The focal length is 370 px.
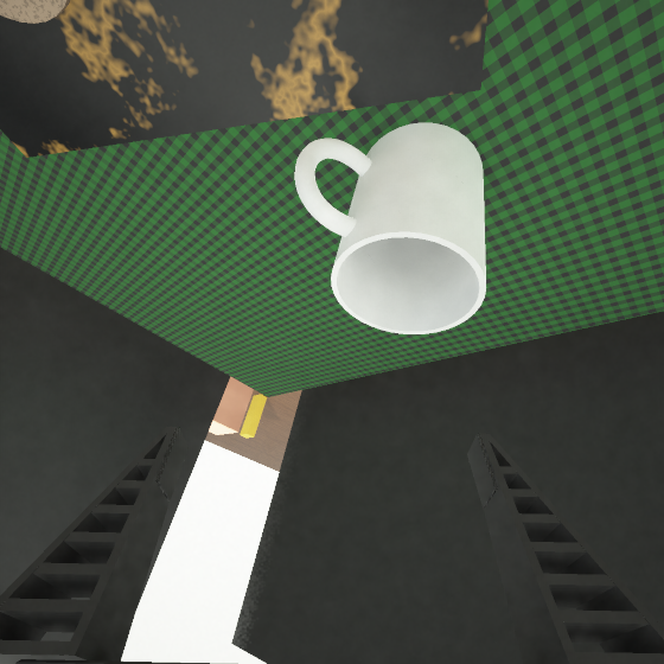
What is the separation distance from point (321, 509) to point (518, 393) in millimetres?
296

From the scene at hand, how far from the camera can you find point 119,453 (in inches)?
23.45

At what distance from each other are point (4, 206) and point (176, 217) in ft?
0.59

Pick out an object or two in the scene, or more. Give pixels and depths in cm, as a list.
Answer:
- mug (412, 202): 16.6 cm

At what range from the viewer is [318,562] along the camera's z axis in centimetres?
45.7

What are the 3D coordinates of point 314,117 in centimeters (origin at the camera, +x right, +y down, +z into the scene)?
(-1.0, -12.6, 21.6)

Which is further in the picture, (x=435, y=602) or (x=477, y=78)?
(x=435, y=602)

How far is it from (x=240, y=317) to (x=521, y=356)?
0.32 meters

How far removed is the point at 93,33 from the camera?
202mm

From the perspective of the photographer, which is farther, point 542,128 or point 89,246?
point 89,246

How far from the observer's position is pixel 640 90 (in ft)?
0.57

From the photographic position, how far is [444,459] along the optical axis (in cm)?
41.7

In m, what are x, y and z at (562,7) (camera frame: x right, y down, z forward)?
(0.098, -0.138, 0.156)

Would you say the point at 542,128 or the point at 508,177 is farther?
the point at 508,177

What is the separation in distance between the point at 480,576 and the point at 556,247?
0.29 meters

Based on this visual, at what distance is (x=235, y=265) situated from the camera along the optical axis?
13.47 inches

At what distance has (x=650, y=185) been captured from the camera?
20.8 centimetres

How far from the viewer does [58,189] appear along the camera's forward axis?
0.31m
